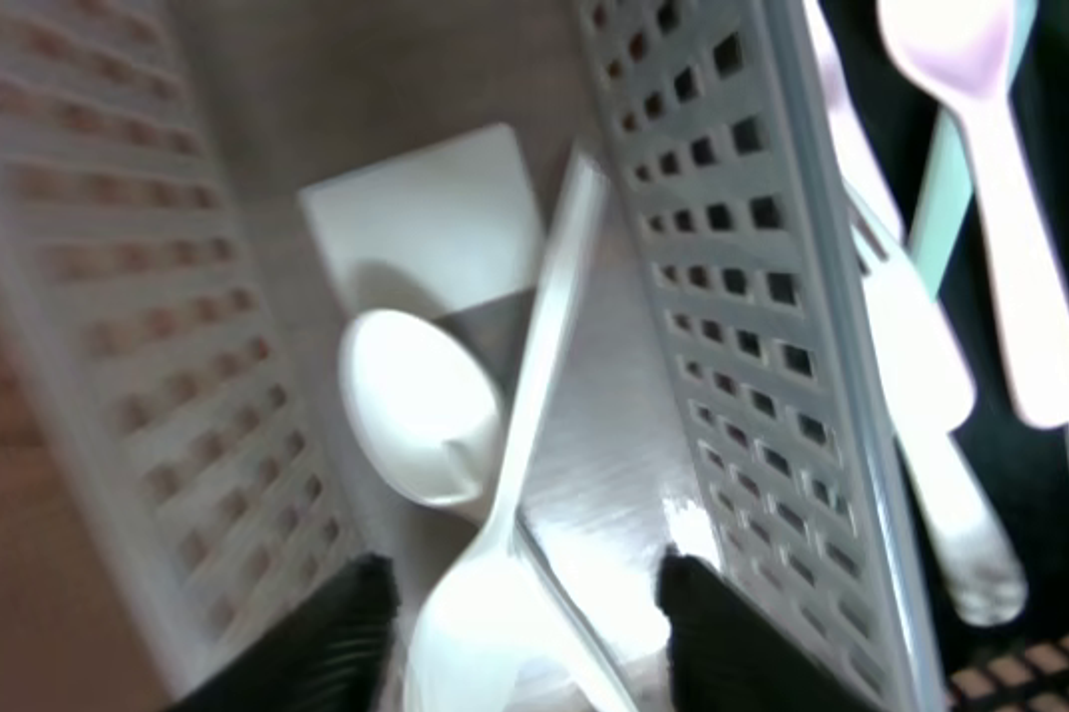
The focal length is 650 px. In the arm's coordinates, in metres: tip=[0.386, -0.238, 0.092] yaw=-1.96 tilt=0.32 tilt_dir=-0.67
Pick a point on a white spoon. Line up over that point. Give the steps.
White spoon: at (946, 38)
Spot straight below the gripper: (489, 436)
Error right in the picture ≈ 0.111 m
Error up in the picture ≈ 0.103 m
Picture right, in the arm's axes = (cos(yaw), sin(yaw)) = (cos(-1.96), sin(-1.96)) = (-0.379, -0.925)
Picture up, in the arm's axes = (-sin(yaw), cos(yaw)) = (0.925, -0.379)
Move = error right * picture right + error up * picture up = 0.111 * (-0.379, -0.925) + 0.103 * (0.925, -0.379) = (0.053, -0.142) m
Goal = tip + move = (0.386, -0.238) + (0.053, -0.142) = (0.439, -0.380) m
Length of the move = sqrt(0.053^2 + (-0.142)^2) = 0.152 m
Lined up to begin with (within 0.02 m)? 0.152 >= 0.02, so no
